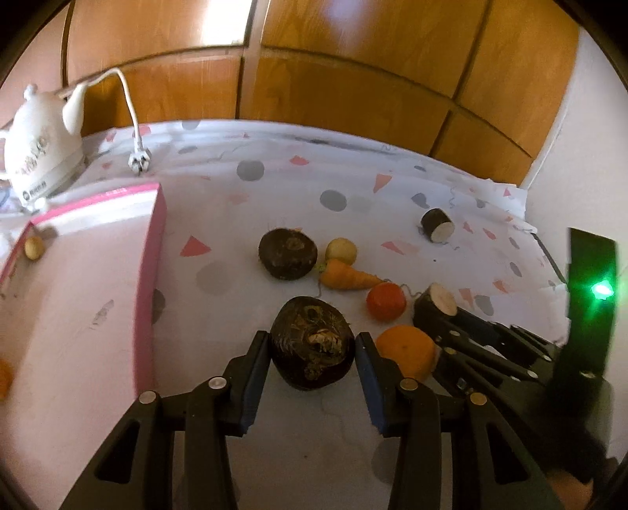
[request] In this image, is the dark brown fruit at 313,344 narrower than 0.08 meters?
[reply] yes
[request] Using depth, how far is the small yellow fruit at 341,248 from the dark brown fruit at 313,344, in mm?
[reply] Roughly 100 millimeters in a straight line.
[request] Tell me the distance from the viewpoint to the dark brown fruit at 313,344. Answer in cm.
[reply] Close to 10.3 centimeters.
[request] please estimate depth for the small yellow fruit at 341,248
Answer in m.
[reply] Around 0.187 meters.
